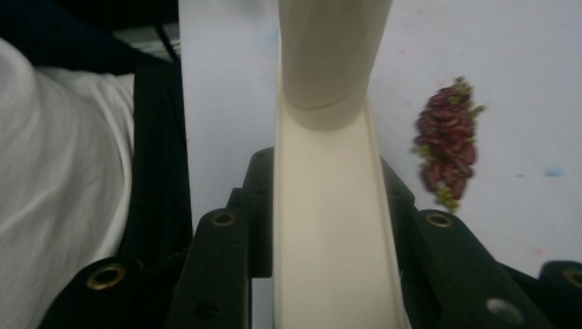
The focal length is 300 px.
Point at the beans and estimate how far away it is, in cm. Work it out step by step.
Position in the image: (446, 144)
Edge pixels: (415, 138), (475, 147)
Size in pixels = √((475 − 415)² + (147 − 138)²) = 61 px
Real size ≈ 4.0 cm
Depth = focal length × real size ÷ size in pixels = 300 × 4.0 ÷ 61 = 19.7 cm
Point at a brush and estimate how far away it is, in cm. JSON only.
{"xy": [328, 226], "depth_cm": 7.5}
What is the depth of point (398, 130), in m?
0.205
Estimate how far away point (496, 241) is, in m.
0.166
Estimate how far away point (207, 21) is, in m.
0.270
